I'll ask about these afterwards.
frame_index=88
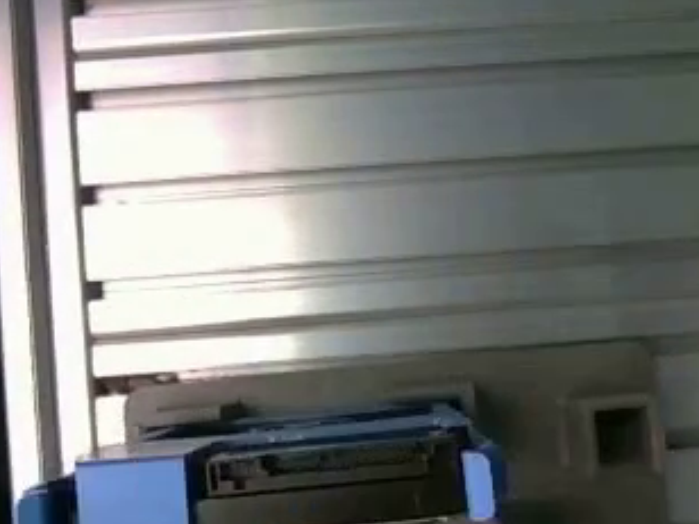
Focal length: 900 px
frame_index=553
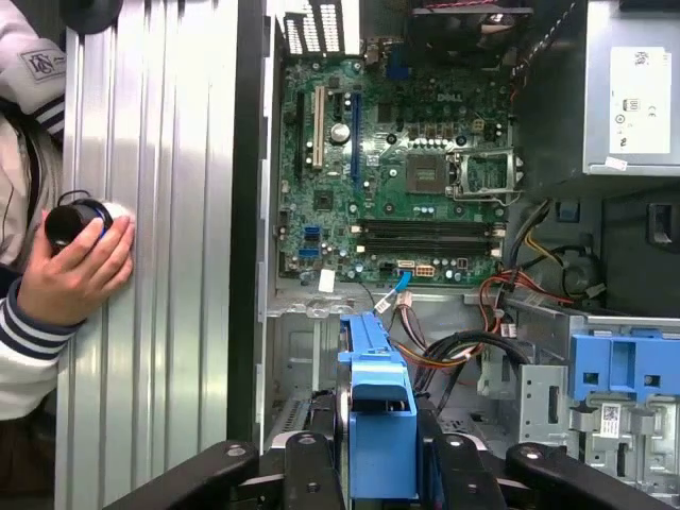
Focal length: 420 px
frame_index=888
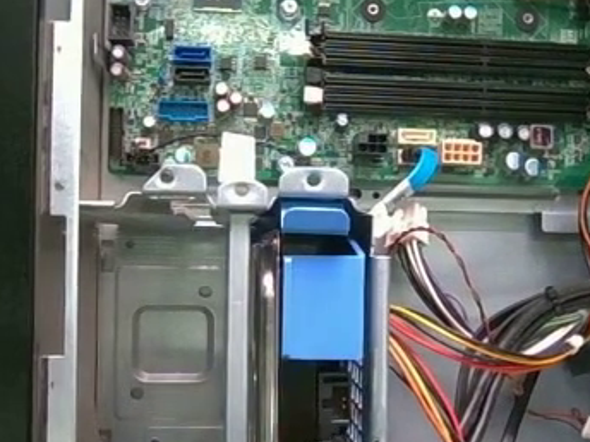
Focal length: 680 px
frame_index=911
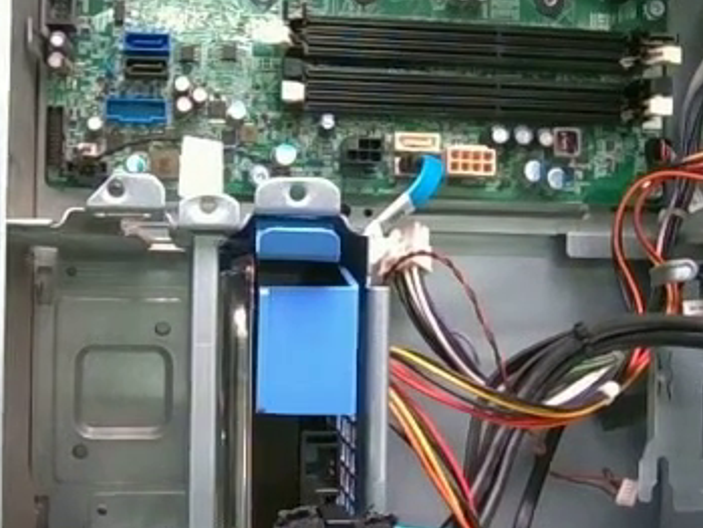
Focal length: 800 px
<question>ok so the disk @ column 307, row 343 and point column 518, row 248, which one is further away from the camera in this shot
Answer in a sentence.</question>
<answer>Point column 518, row 248 is deeper.</answer>
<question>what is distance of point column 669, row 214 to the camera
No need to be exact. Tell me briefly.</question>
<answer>32 centimetres, roughly.</answer>
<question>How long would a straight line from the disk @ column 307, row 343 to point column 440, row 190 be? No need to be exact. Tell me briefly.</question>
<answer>Close to 17 centimetres.</answer>
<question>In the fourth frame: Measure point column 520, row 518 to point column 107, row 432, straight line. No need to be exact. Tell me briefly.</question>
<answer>roughly 17 centimetres</answer>
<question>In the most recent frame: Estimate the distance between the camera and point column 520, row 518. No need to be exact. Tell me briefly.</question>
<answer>32 centimetres.</answer>
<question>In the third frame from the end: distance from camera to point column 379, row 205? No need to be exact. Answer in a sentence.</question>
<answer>That's 45 centimetres.</answer>
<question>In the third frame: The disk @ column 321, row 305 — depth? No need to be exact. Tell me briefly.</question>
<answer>Looks like 17 centimetres.</answer>
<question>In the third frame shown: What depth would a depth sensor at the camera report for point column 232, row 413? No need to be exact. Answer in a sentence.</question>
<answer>It's roughly 17 centimetres from the lens.</answer>
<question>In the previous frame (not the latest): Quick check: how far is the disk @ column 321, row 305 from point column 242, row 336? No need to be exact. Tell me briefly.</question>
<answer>Somewhere around 2 centimetres.</answer>
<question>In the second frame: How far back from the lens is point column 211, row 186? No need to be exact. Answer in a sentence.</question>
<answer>It's roughly 48 centimetres from the lens.</answer>
